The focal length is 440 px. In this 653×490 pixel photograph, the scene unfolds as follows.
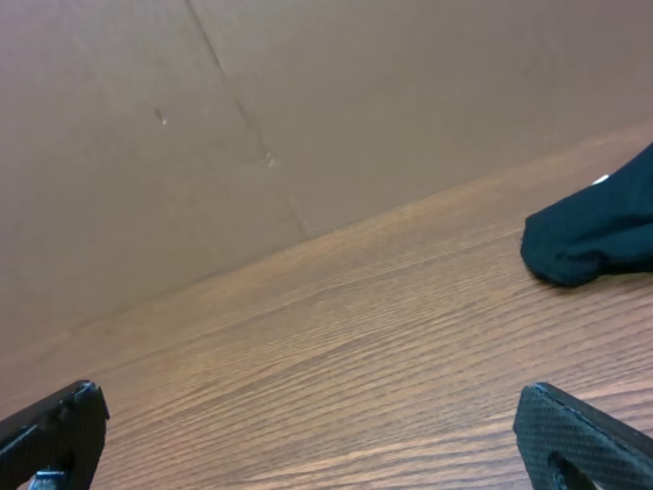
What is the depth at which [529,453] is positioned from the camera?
92 millimetres

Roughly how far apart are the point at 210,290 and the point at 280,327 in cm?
20.2

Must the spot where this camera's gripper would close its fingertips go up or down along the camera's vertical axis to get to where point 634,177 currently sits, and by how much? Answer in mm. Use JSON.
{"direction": "up", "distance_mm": 98}

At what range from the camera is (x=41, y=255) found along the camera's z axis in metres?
0.659

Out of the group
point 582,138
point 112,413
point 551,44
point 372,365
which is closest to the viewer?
point 372,365

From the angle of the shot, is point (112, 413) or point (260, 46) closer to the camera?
point (112, 413)

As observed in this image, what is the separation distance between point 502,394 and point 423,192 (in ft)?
1.184

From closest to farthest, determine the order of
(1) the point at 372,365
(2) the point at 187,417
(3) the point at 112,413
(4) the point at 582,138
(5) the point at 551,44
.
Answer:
(1) the point at 372,365 < (2) the point at 187,417 < (3) the point at 112,413 < (5) the point at 551,44 < (4) the point at 582,138

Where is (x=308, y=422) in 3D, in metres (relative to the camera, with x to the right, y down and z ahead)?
(-0.015, 0.139, 0.345)

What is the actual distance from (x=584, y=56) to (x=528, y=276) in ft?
1.037

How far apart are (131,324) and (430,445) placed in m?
0.506

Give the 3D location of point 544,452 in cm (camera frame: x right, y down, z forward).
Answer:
(4.2, 4.0, 8.7)

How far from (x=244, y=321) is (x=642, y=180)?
432 millimetres

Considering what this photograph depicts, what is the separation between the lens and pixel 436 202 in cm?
58.6

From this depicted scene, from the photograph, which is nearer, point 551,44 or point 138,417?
point 138,417

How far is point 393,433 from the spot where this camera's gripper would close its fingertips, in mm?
237

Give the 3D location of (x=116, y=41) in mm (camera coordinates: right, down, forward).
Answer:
(-253, -245, 518)

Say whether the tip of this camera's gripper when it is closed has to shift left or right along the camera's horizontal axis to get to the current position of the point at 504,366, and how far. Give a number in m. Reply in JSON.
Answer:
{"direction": "right", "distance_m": 0.130}

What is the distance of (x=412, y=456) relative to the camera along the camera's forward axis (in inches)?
11.22

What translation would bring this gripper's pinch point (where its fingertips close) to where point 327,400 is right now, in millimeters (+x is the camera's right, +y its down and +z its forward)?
(4, 92, 263)

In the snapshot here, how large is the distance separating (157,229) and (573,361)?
54.6cm

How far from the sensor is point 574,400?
8.2 centimetres

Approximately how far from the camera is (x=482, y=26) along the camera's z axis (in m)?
0.514

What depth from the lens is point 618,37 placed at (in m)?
0.519

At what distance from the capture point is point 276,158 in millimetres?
591

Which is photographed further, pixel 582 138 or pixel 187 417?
pixel 582 138

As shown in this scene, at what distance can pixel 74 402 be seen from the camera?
8.2cm
